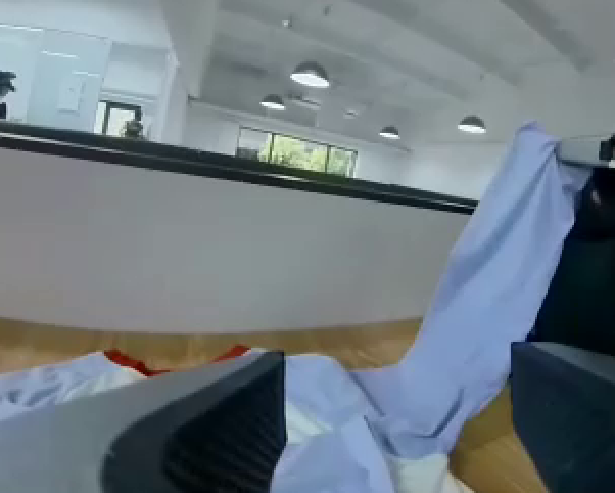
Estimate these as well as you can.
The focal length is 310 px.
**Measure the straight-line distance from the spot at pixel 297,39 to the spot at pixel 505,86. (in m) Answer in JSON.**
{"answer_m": 4.27}

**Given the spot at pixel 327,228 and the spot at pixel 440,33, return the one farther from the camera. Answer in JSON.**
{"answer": "spot at pixel 440,33"}

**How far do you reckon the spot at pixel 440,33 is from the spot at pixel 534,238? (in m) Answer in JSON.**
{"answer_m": 5.30}

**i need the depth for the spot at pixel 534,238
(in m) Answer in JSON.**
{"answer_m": 0.27}

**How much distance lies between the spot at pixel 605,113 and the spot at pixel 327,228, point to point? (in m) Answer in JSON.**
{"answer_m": 5.78}

